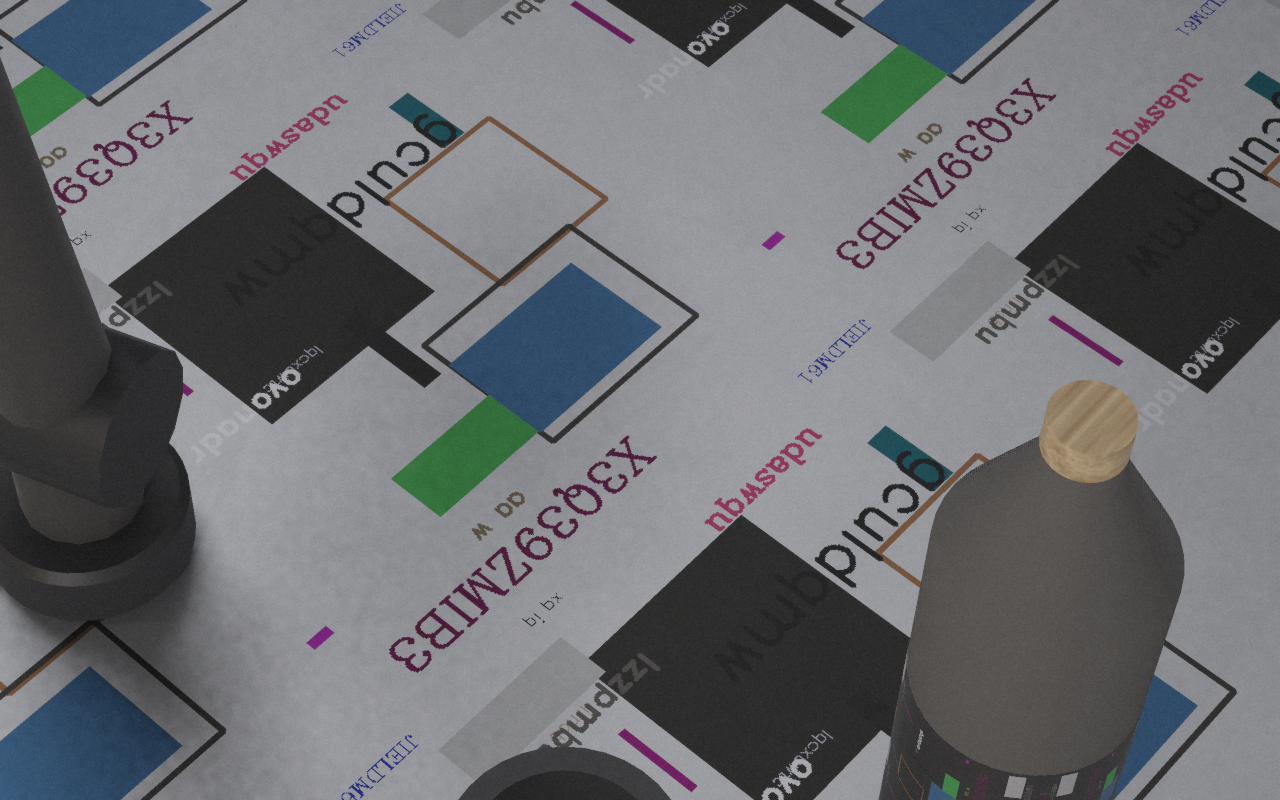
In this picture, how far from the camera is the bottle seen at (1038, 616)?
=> About 3 feet from the camera.
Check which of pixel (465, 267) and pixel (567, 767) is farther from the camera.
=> That's pixel (465, 267).
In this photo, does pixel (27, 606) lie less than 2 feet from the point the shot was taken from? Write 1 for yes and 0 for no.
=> 0
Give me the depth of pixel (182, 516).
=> About 4 feet from the camera.
